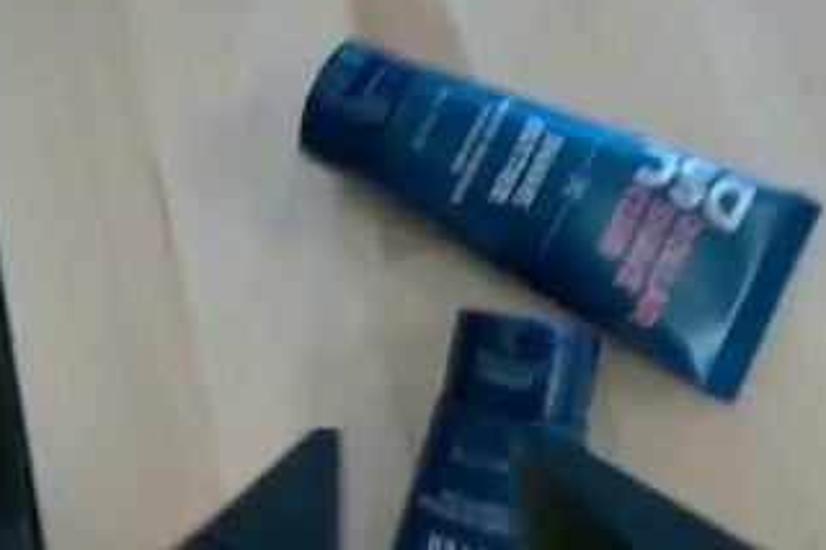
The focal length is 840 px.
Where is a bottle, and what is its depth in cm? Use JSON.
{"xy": [656, 238], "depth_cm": 16.2}
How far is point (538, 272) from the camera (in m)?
0.166
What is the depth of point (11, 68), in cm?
23.1
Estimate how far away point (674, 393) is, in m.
0.170
